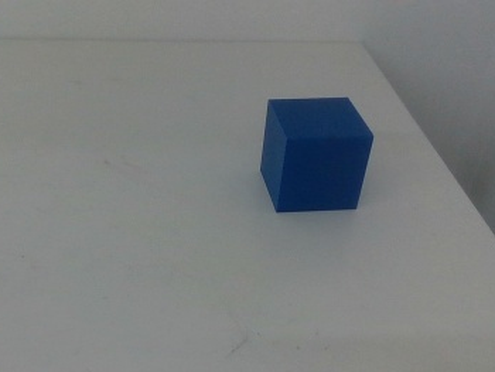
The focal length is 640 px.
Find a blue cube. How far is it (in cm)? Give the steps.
Position in the image: (314, 153)
Edge pixels: (316, 98), (316, 210)
Apparent span = 210 - 98 = 112 px
Physical span ≈ 6.7 cm
Distance from the camera = focal length * physical span / apparent span = 640 * 6.7 / 112 = 38.3 cm
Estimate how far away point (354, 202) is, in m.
0.39
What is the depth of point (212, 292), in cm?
33.1
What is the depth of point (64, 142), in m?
0.45
